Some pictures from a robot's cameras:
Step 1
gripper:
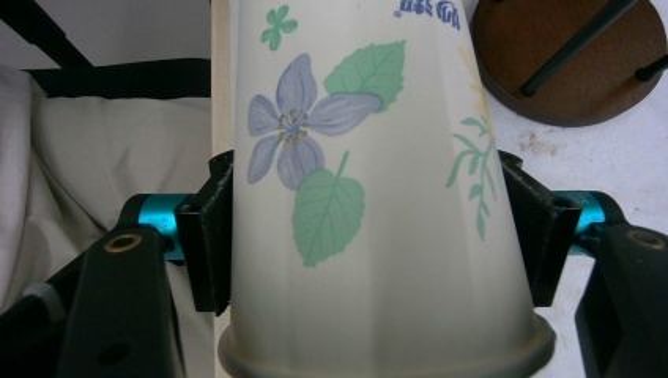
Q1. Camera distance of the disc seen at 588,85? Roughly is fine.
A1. 19 centimetres

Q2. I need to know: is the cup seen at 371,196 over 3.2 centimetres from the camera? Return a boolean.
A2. True

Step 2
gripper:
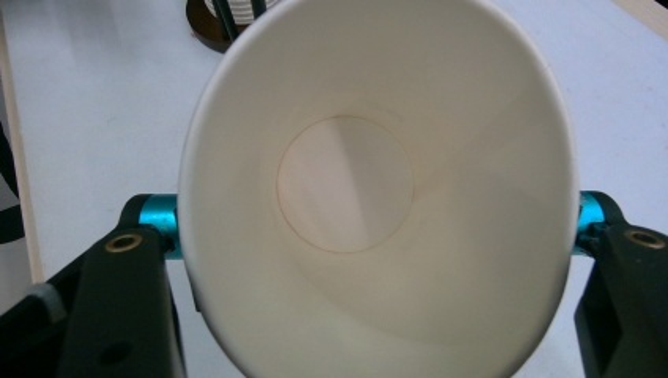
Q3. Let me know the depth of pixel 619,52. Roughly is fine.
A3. 29 centimetres

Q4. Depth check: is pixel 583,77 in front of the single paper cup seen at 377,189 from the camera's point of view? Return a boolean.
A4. False

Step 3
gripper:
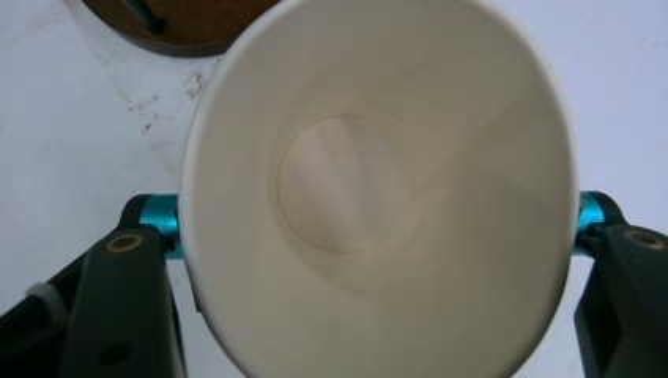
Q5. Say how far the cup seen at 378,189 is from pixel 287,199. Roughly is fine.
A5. 3 centimetres

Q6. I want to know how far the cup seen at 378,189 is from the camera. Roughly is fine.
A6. 11 centimetres

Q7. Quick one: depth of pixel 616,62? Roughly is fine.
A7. 18 centimetres

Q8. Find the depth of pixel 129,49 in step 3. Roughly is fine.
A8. 16 centimetres

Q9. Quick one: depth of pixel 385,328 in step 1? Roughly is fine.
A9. 6 centimetres

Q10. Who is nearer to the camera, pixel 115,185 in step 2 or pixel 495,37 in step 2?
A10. Pixel 495,37 in step 2

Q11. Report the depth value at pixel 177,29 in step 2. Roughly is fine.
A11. 29 centimetres

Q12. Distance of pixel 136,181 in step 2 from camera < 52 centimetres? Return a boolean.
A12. True

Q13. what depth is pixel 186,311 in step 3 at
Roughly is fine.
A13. 15 centimetres

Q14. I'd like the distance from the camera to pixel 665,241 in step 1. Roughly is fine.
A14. 6 centimetres

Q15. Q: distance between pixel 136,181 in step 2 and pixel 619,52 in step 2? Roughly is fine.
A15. 39 centimetres

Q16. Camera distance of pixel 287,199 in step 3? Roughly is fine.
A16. 10 centimetres

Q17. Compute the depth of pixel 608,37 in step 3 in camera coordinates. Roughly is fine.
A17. 18 centimetres

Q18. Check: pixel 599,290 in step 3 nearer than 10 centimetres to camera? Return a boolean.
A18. True

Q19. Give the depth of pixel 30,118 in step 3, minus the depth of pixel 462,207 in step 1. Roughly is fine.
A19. 8 centimetres

